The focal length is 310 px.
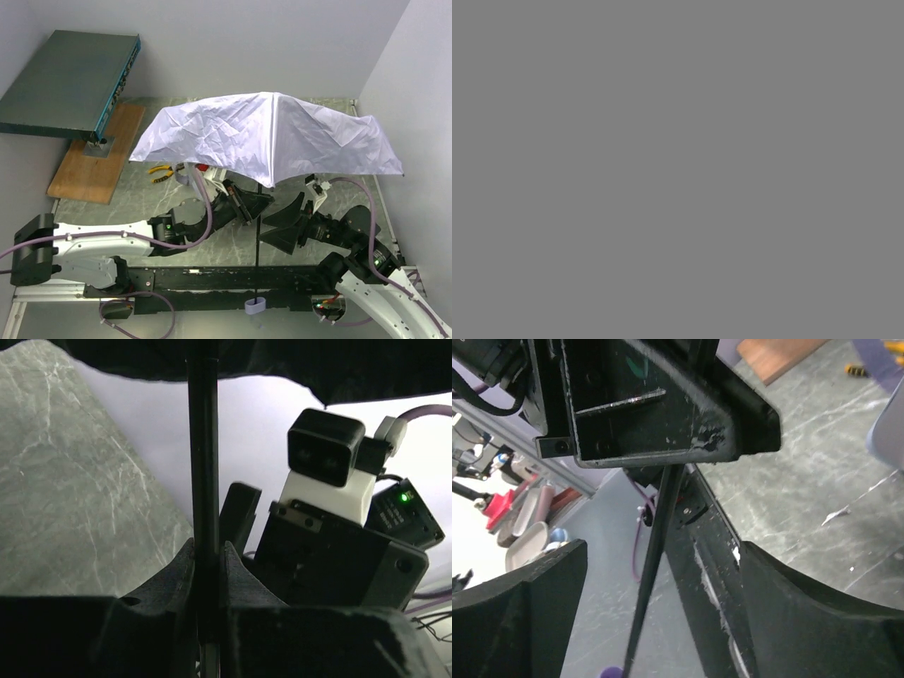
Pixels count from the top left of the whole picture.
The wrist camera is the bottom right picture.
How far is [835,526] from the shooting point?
1.243ft

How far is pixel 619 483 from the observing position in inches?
31.92

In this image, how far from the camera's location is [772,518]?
0.445m

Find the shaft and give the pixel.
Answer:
(651, 558)

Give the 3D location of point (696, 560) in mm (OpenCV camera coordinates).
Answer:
(29, 83, 493)

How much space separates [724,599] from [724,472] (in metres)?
0.241

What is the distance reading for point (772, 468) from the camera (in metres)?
0.496

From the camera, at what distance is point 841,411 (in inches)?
18.28

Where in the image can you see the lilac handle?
[611, 671]

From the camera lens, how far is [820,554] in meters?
0.373

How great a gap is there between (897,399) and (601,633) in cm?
56.0

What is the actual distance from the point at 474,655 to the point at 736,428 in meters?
0.086

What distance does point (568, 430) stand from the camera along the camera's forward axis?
150mm

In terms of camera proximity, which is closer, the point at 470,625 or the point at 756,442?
the point at 470,625

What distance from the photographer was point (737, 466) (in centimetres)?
55.3

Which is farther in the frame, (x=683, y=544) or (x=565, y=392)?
(x=683, y=544)

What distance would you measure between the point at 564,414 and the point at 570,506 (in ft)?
2.780

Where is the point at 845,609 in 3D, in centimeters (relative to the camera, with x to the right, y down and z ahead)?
(3.7, 2.2, 6.8)

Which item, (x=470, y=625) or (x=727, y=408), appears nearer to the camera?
(x=470, y=625)
